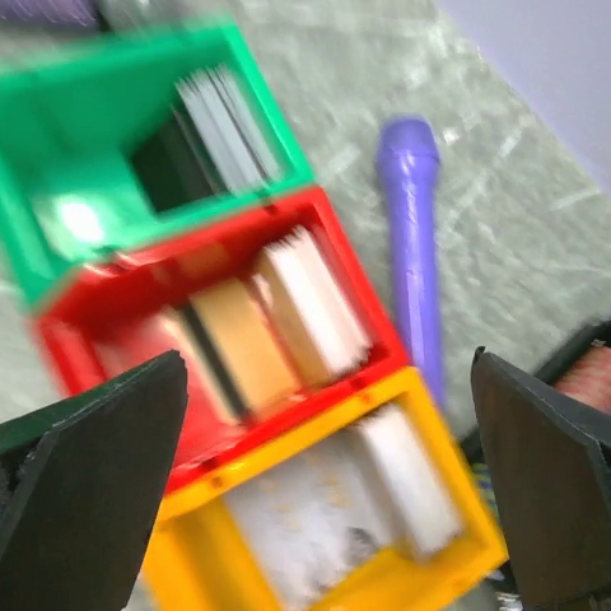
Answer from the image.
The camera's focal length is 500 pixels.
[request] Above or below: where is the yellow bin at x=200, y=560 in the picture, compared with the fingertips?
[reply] Below
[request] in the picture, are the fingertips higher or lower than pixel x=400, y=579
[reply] Higher
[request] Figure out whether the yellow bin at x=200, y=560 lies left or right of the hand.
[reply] Left
